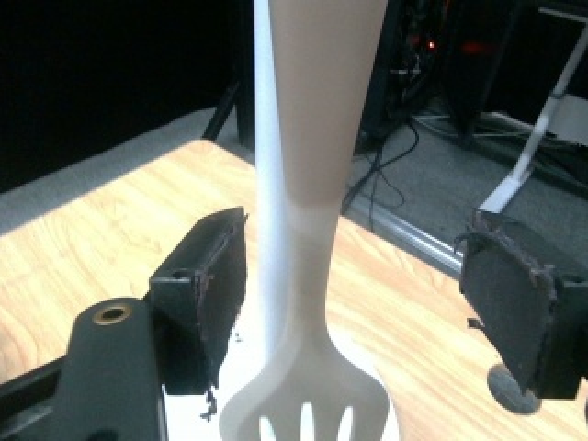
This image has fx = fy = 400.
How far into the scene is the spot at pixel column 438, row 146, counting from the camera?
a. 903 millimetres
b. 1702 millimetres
b. 1702 millimetres
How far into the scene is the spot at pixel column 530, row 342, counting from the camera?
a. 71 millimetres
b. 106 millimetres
a. 71 millimetres
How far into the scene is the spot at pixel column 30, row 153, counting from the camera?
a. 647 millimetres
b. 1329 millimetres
b. 1329 millimetres
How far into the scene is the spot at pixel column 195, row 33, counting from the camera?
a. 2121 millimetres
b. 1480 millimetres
b. 1480 millimetres
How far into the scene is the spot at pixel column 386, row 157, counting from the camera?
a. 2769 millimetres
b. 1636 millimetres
b. 1636 millimetres
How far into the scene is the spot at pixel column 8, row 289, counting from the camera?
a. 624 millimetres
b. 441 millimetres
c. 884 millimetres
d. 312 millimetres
b. 441 millimetres
